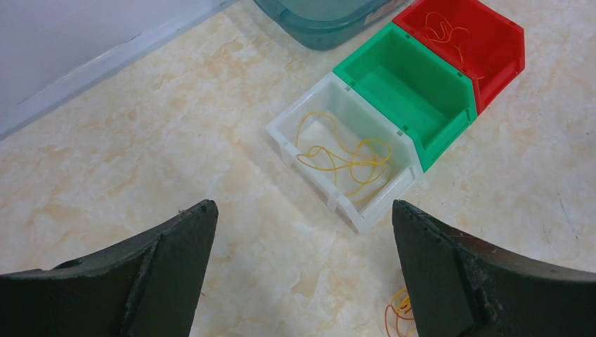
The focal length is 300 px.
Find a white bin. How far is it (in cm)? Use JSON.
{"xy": [332, 98], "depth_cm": 43.2}
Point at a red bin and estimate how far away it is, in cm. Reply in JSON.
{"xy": [468, 34], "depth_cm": 47.2}
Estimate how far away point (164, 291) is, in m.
0.095
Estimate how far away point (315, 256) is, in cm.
40.6
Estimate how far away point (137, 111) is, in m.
0.483
